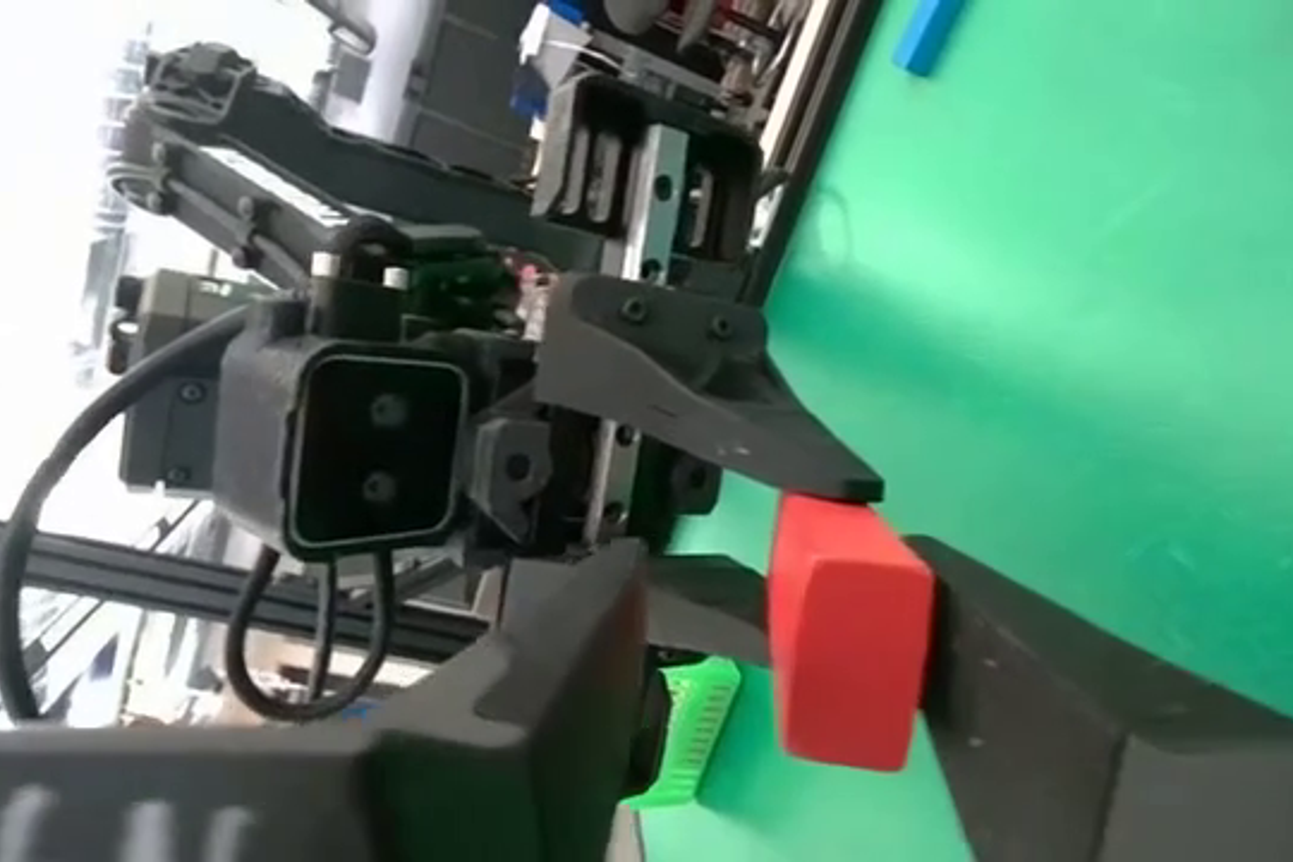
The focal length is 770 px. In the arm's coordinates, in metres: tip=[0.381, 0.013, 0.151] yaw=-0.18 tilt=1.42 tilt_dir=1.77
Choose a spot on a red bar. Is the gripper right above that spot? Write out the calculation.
Red bar: pixel (844, 628)
Where the gripper would land: (785, 572)
Gap right in the picture: about 0.013 m
Gap up in the picture: about -0.017 m
Picture right, in the arm's axes = (cos(yaw), sin(yaw)) = (cos(-0.18), sin(-0.18)) = (0.984, -0.179)
Picture up, in the arm's axes = (-sin(yaw), cos(yaw)) = (0.179, 0.984)
Move = gap right * picture right + gap up * picture up = 0.013 * (0.984, -0.179) + (-0.017) * (0.179, 0.984) = (0.010, -0.019) m
Goal = tip + move = (0.381, 0.013) + (0.010, -0.019) = (0.391, -0.006) m
Distance to move = sqrt(0.010^2 + (-0.019)^2) = 0.021 m
Lined up (within 0.02 m)? 0.021 >= 0.02, so no
